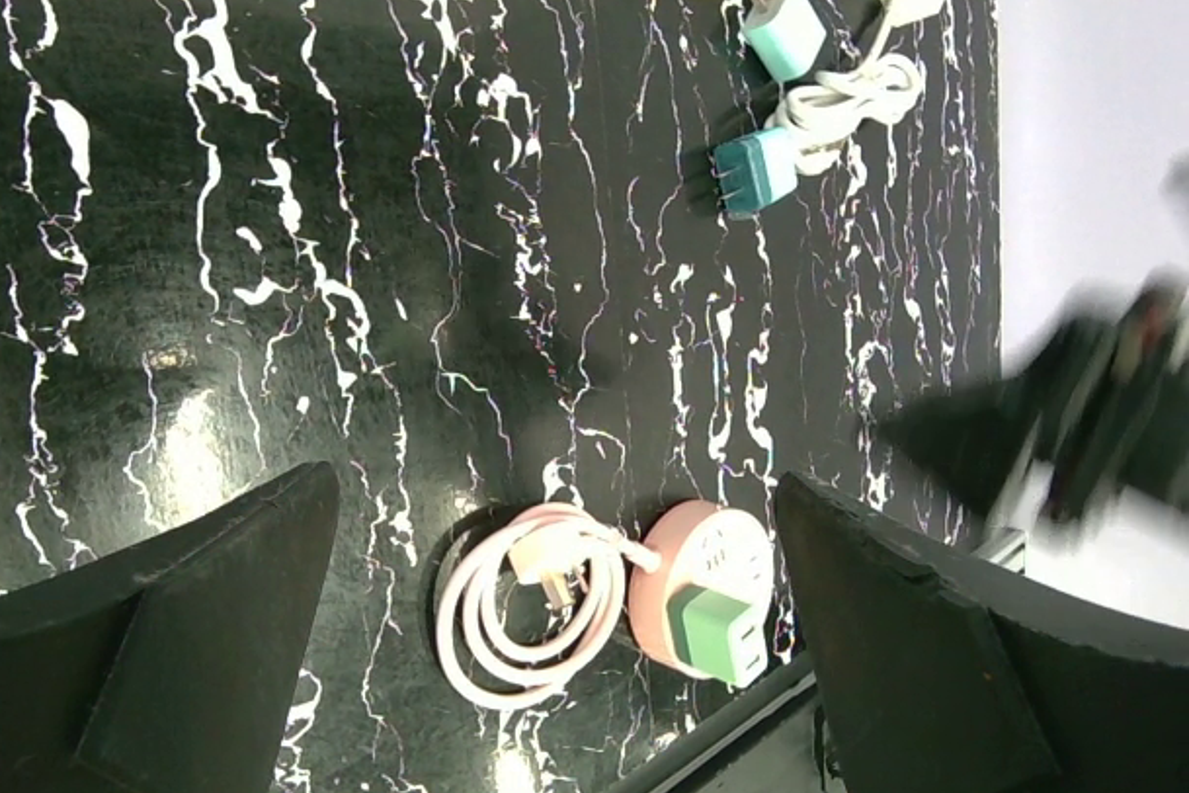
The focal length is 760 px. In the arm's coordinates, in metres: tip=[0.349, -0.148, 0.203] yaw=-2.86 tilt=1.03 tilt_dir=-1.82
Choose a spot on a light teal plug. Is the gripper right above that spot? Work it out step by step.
Light teal plug: at (717, 629)
Where the gripper would land: (244, 418)
Error right in the picture ~ 0.213 m
Error up in the picture ~ -0.112 m
Picture right, in the arm's axes = (cos(yaw), sin(yaw)) = (cos(-2.86), sin(-2.86)) = (-0.961, -0.278)
Picture up, in the arm's axes = (-sin(yaw), cos(yaw)) = (0.278, -0.961)
Move = error right * picture right + error up * picture up = 0.213 * (-0.961, -0.278) + (-0.112) * (0.278, -0.961) = (-0.236, 0.048) m
Target = tip + move = (0.349, -0.148) + (-0.236, 0.048) = (0.113, -0.100) m
Distance to move = sqrt((-0.236)**2 + 0.048**2) = 0.241 m
Lined up (within 0.02 m)? 0.241 >= 0.02, so no
